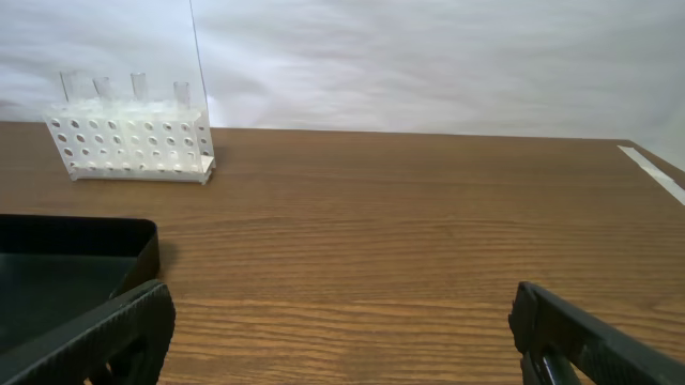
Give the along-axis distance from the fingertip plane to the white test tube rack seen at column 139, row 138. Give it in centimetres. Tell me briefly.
30.9 cm along the approach axis.
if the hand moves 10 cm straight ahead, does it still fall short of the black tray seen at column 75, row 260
Yep.
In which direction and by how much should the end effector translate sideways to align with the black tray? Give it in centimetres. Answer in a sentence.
That's 26.4 cm left.
